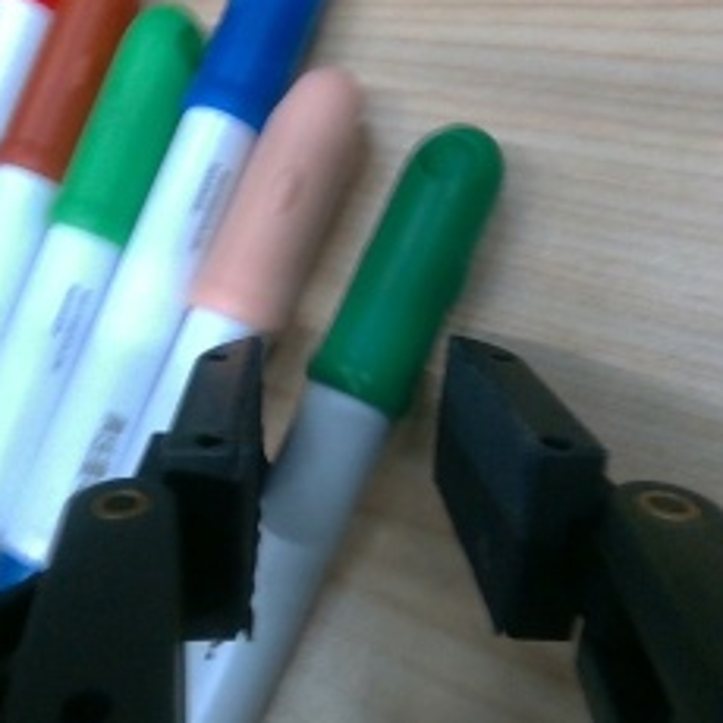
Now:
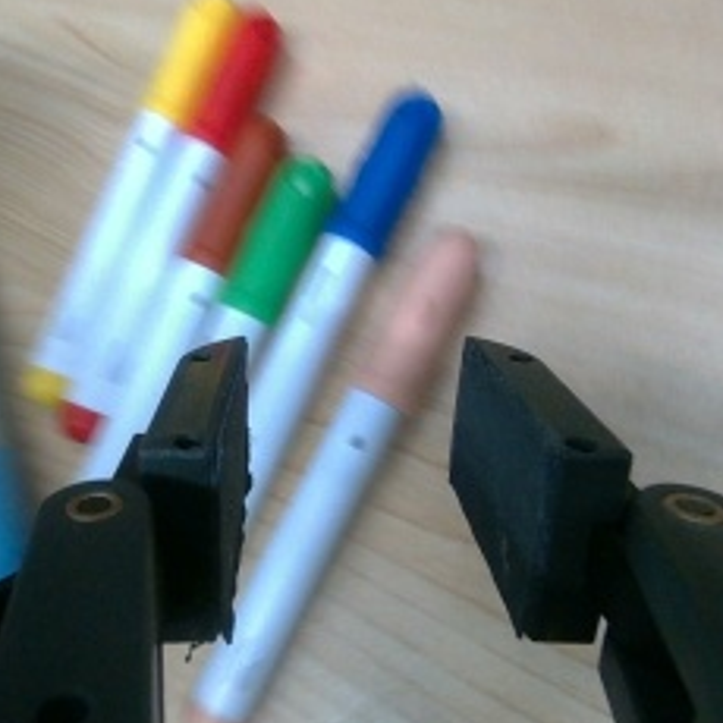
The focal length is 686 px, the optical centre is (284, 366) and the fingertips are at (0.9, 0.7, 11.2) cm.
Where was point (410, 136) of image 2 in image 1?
out of view
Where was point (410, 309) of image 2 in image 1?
[270, 190]
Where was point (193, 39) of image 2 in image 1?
out of view
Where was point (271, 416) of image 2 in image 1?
[116, 365]
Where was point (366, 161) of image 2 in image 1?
out of view
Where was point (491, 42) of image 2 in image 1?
out of view
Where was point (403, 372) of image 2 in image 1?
[261, 279]
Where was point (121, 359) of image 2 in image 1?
out of view
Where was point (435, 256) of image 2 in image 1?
[303, 107]
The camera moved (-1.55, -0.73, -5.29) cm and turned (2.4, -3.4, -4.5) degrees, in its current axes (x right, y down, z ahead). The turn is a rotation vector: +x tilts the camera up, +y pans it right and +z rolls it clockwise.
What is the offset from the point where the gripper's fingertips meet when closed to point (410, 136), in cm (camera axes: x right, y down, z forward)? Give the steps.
Same point in image 1: out of view, so can't triangulate
Depth: about 17.6 cm
Right of the camera = (x - centre x) * depth / focal length = (410 - 284) * 17.6 / 686 = 3.2 cm
Down from the camera = (y - centre y) * depth / focal length = (136 - 366) * 17.6 / 686 = -5.9 cm
Offset = (right, down, depth) - fingertips = (3.2, -5.9, 17.6) - (0.9, 0.7, 11.2) = (2.3, -6.6, 6.4) cm
Would the fingertips close on that exact spot? no
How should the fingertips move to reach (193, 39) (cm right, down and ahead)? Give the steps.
Same point in image 1: out of view, so can't triangulate
Depth: about 20.5 cm
Right of the camera: about -2.8 cm
Down from the camera: about -9.9 cm
Offset = (right, down, depth) - fingertips = (-2.8, -9.9, 20.5) - (0.9, 0.7, 11.2) = (-3.7, -10.6, 9.3) cm
Would the fingertips close on that exact spot? no
